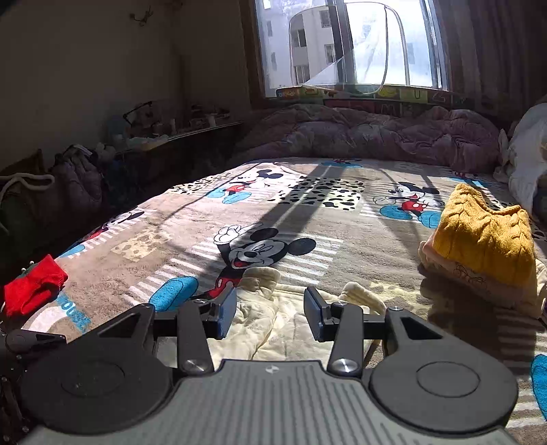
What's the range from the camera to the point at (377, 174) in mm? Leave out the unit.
965

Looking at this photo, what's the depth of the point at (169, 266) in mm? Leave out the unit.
460

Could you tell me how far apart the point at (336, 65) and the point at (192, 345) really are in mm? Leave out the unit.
1847

